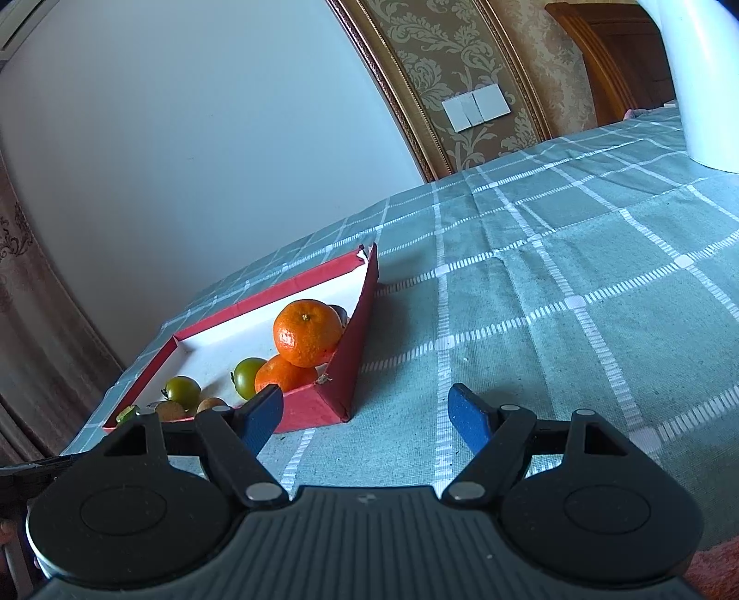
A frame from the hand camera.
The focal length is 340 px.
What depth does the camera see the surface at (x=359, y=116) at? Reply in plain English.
I'd estimate 31.2 inches.
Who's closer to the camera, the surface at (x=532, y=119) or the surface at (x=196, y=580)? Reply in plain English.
the surface at (x=196, y=580)
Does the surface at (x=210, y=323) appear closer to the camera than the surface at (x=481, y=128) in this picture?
yep
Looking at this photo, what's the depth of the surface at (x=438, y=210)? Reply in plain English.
Around 17.9 inches.
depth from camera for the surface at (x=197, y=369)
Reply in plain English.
Somewhere near 14.7 inches.
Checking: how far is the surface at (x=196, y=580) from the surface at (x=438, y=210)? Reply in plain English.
They're about 18.6 inches apart.
